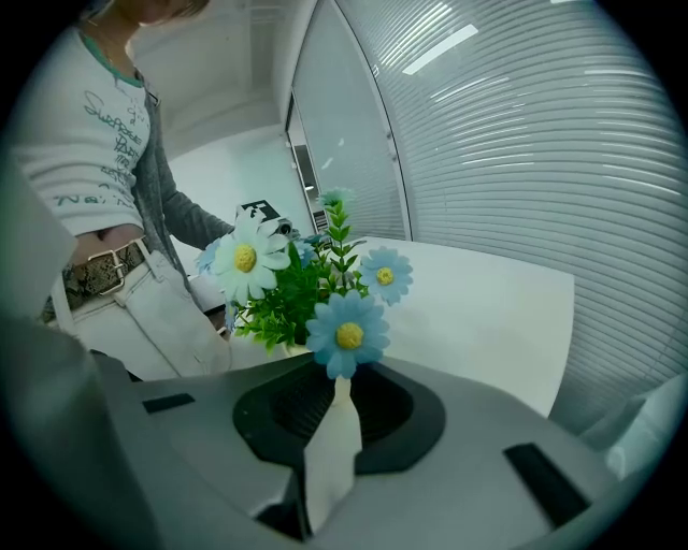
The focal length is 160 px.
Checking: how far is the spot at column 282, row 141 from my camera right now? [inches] Estimated at 75.7 in.
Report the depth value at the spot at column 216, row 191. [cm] 184.1 cm from the camera.
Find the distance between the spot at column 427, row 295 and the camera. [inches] Its depth is about 9.9 in.
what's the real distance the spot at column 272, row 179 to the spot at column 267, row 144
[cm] That's roughly 56.1 cm.
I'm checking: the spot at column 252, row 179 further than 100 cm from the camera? yes
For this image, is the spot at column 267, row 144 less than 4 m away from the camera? yes
